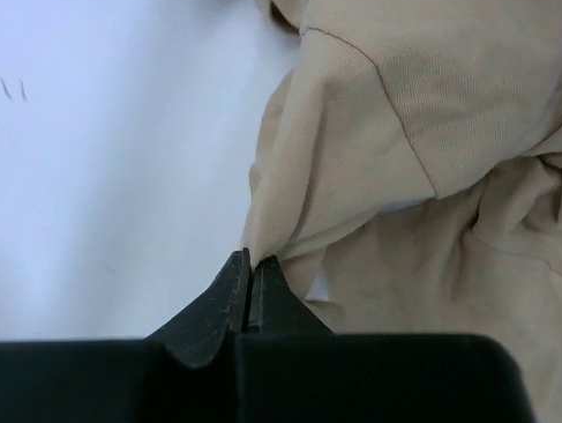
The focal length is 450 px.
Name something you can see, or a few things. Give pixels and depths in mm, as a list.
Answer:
- cloth (252,265): 128 mm
- t-shirt (457,101): 131 mm

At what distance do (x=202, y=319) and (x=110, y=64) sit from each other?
0.257 m

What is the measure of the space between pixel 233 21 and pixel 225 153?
77 mm

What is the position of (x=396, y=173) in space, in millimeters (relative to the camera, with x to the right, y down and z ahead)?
(36, -12, 140)

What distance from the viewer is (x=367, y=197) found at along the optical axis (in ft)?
0.460

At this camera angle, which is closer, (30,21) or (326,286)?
(326,286)

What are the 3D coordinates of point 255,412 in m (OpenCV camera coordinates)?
(-0.002, 0.014, 0.031)

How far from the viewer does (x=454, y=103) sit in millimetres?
131

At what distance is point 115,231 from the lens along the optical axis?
31.5 centimetres

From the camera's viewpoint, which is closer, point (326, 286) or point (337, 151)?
point (337, 151)

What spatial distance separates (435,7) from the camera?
0.410 feet

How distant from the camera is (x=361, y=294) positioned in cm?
24.5

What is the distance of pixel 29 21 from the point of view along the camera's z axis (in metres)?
0.313

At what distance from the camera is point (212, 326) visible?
84 millimetres

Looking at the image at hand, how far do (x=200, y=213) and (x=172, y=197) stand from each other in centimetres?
2.3

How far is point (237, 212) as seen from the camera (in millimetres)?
280

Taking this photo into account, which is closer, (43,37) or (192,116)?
(192,116)
